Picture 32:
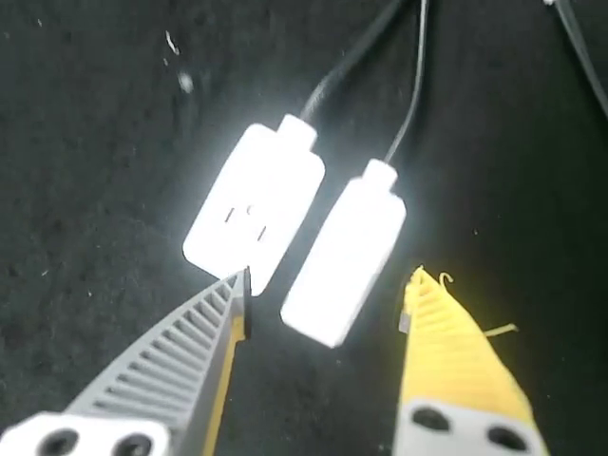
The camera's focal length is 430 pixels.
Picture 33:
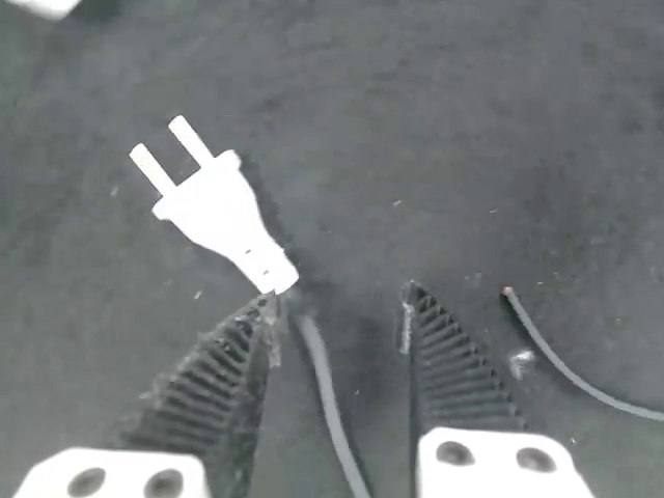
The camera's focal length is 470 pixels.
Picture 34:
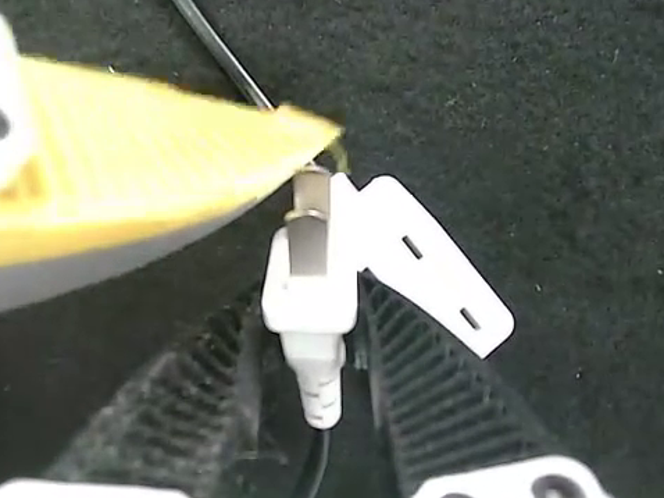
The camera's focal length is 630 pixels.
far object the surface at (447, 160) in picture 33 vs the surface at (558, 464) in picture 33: The surface at (447, 160) in picture 33.
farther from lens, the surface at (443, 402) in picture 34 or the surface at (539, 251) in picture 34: The surface at (539, 251) in picture 34.
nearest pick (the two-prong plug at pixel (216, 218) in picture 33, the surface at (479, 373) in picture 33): The surface at (479, 373) in picture 33.
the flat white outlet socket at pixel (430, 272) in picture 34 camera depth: 5.9 inches.
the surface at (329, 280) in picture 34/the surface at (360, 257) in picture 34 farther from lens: The surface at (360, 257) in picture 34.
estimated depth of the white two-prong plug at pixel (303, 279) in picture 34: 4.2 inches.
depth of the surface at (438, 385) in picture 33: 3.7 inches.
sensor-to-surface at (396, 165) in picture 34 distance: 6.6 inches.
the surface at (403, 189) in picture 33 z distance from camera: 5.6 inches.
